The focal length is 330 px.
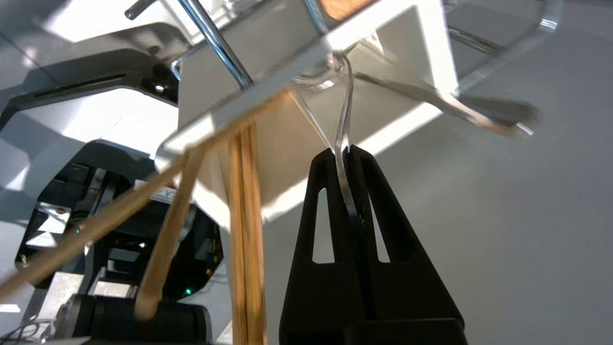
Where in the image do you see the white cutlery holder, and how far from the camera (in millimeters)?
(422, 42), 171 millimeters

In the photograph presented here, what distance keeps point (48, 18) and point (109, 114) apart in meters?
0.274

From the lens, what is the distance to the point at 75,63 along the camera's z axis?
0.617 meters

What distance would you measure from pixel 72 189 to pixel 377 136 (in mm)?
550

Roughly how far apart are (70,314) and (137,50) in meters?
0.482

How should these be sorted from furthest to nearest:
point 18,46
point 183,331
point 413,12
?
1. point 18,46
2. point 183,331
3. point 413,12

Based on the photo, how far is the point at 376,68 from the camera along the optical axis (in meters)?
0.222

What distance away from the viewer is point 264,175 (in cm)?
21.1

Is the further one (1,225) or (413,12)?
(1,225)

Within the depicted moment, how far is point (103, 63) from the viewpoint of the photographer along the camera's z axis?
63.1cm

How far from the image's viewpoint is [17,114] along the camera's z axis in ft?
1.425

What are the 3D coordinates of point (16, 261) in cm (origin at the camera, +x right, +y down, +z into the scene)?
(-48.1, 14.8, 54.5)

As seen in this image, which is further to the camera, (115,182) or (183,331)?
(115,182)

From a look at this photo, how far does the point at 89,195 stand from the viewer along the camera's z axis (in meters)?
0.566

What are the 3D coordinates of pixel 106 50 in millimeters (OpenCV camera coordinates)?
(-377, -230, 620)

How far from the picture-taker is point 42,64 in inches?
23.76

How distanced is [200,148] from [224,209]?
0.132 feet

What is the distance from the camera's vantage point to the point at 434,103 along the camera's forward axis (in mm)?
190
